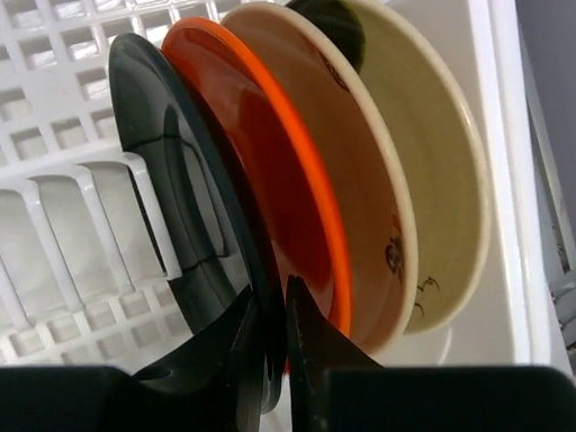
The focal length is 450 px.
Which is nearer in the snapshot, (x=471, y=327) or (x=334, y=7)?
(x=334, y=7)

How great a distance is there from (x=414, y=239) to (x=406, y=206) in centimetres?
1.2

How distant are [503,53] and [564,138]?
251 millimetres

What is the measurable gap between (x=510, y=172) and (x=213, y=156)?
10.2 cm

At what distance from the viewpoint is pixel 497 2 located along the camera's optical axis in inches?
5.51

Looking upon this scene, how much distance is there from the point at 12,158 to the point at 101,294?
3.35 inches

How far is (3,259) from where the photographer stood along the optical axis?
232 millimetres

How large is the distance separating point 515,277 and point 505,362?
0.039 m

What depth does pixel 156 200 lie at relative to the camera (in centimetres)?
21.6

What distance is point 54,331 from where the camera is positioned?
24.6cm

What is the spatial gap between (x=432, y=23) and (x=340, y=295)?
9.8 cm

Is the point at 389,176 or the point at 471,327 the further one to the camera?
the point at 471,327

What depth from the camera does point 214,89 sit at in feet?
0.542

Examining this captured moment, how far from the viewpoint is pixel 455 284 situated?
0.514 ft

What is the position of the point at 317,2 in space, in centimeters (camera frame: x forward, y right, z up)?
(15.9, 1.1, 7.6)

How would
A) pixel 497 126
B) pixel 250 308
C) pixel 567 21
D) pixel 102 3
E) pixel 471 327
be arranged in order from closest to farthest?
pixel 250 308
pixel 497 126
pixel 471 327
pixel 102 3
pixel 567 21

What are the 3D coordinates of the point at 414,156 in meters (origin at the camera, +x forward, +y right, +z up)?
(0.153, 0.043, 0.020)

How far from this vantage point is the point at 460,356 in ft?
0.646

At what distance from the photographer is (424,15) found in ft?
0.506

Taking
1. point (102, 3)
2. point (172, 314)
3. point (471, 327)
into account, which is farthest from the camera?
point (172, 314)

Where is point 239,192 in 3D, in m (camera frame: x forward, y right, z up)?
(0.122, -0.013, 0.006)

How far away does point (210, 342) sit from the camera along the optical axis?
89 millimetres

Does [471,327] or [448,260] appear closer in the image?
[448,260]
